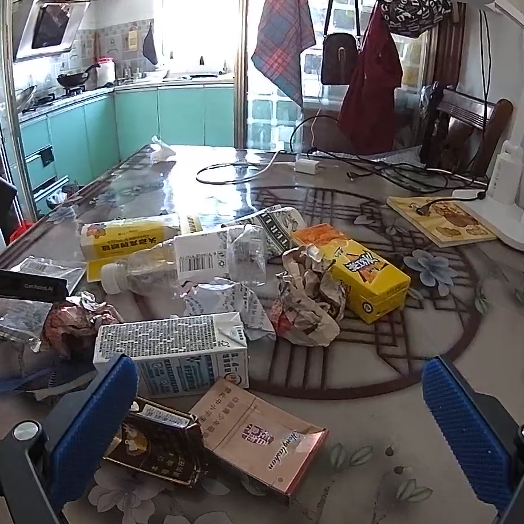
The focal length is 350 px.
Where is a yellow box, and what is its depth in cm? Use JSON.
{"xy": [365, 278], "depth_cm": 32.7}
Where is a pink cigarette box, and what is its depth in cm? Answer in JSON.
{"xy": [259, 439], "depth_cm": 20.4}
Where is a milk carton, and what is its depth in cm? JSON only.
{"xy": [170, 350], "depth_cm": 22.6}
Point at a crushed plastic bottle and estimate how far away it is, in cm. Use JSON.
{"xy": [187, 258], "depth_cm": 32.1}
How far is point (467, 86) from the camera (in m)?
0.894
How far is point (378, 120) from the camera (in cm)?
110.6
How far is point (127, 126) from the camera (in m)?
2.683
